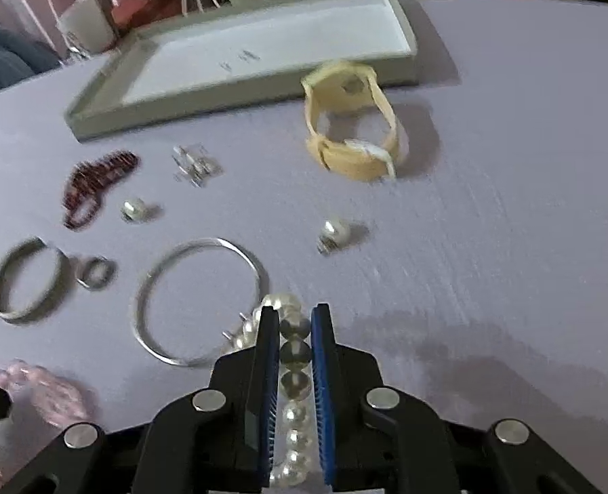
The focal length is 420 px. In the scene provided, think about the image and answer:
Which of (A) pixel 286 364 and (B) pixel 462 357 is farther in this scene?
(B) pixel 462 357

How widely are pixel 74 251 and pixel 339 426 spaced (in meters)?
0.230

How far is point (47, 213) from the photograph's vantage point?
0.908 feet

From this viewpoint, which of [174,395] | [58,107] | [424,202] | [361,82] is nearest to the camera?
[174,395]

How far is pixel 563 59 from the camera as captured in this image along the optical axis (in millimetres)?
277

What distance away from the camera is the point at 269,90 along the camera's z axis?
28.5 cm

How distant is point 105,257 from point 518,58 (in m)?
0.342

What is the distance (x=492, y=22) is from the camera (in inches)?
13.10

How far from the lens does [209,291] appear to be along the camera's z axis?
0.204 m

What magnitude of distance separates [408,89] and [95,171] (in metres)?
0.242

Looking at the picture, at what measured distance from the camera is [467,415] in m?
0.144

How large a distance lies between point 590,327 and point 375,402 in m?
0.134

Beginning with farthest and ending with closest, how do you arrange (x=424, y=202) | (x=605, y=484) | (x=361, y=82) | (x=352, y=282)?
(x=361, y=82) > (x=424, y=202) > (x=352, y=282) > (x=605, y=484)

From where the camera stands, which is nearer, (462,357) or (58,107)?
(462,357)

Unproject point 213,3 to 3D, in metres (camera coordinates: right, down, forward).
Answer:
(-0.170, -0.455, 0.675)

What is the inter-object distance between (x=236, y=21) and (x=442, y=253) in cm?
36.4

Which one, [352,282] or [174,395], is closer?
[174,395]

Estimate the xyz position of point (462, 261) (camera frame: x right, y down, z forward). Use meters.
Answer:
(0.074, 0.008, 0.187)

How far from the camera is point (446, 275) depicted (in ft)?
0.607

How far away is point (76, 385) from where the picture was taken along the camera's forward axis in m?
0.182

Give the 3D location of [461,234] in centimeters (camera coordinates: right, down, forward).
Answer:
(7.8, -0.6, 19.7)

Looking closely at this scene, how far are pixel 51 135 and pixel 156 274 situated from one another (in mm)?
258

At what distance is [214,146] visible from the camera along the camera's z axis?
0.280 metres
